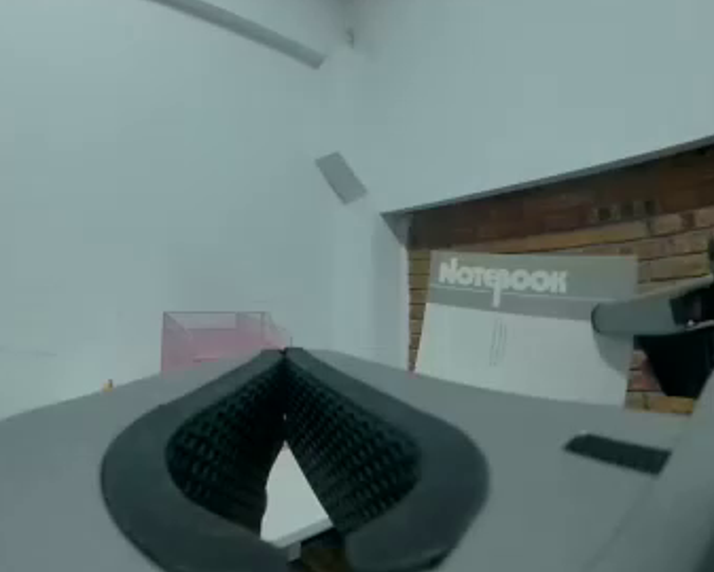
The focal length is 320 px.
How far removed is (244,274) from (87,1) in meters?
1.06

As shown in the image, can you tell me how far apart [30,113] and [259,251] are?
818mm

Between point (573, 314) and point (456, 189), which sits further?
point (456, 189)

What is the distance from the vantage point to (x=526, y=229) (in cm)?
99.8

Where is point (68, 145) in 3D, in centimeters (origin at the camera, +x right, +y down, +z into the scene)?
(-75.8, -34.2, 56.9)

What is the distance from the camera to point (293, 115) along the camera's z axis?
110.1 cm

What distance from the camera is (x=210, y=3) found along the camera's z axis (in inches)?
29.47

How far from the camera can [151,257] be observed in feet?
2.54

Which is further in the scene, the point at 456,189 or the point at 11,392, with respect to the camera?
the point at 456,189

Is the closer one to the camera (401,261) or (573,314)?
(573,314)

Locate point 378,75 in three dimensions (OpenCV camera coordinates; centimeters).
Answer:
(12.6, -88.0, 117.8)

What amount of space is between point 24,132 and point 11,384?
26.43 inches

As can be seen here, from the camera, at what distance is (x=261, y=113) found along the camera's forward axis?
99.9 centimetres

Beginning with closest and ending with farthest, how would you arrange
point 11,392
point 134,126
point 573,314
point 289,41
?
point 573,314
point 11,392
point 134,126
point 289,41

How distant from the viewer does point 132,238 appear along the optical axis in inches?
28.78

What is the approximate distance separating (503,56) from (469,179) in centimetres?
42.3

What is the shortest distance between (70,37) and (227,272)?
0.90m

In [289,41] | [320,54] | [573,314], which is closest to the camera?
[573,314]

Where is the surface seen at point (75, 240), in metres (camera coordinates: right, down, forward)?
(-0.719, -0.082, 0.622)

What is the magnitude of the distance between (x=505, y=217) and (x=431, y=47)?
68.5cm

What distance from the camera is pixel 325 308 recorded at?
1243 millimetres

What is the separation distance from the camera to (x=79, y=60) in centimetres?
53.6

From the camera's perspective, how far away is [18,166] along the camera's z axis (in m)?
0.48
